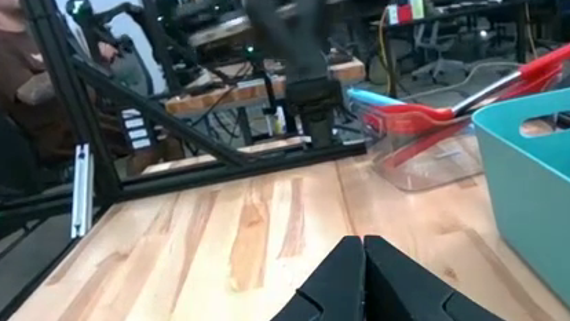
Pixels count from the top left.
(1) The surface at (522, 86) is less than 40 inches from camera, true? (Y/N)
Solution: Y
(2) Of the surface at (402, 69) and the surface at (442, 226), which is a longer way from the camera?
Solution: The surface at (402, 69)
(3) between the surface at (551, 207) and the surface at (282, 172) which is further from camera
Solution: The surface at (282, 172)
(4) What's the distance between the surface at (522, 86) and the surface at (402, 69)?
Solution: Roughly 131.2 inches
(5) distance from camera to the surface at (127, 302)?
Solution: Roughly 18.2 inches
(6) Estimate depth: the surface at (404, 58).
Solution: Roughly 145.9 inches
(7) what's the real distance the surface at (282, 172) to the surface at (127, 302)
Solution: Roughly 13.1 inches
